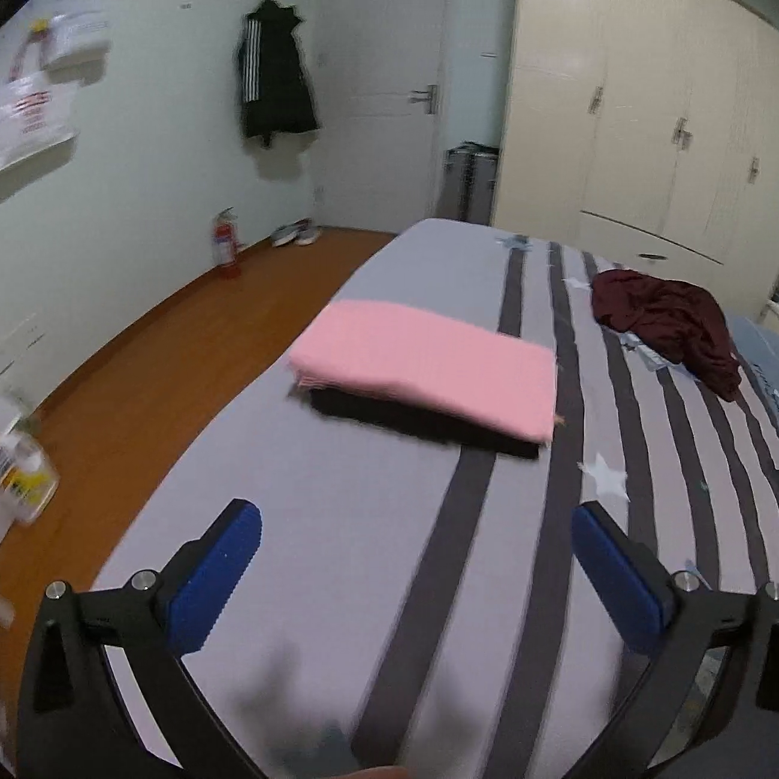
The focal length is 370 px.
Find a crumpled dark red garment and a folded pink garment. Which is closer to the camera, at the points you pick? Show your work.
Crumpled dark red garment: pixel (672, 323), depth ~ 58.7 cm
Folded pink garment: pixel (426, 374), depth ~ 40.0 cm
Comparison: 40.0 < 58.7
Closer to the camera: folded pink garment
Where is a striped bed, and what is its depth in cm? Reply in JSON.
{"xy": [331, 515], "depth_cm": 32.8}
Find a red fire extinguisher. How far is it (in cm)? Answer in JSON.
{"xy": [224, 243], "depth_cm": 157.2}
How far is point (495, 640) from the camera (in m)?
0.246
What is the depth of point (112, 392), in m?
1.022
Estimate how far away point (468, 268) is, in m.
0.769
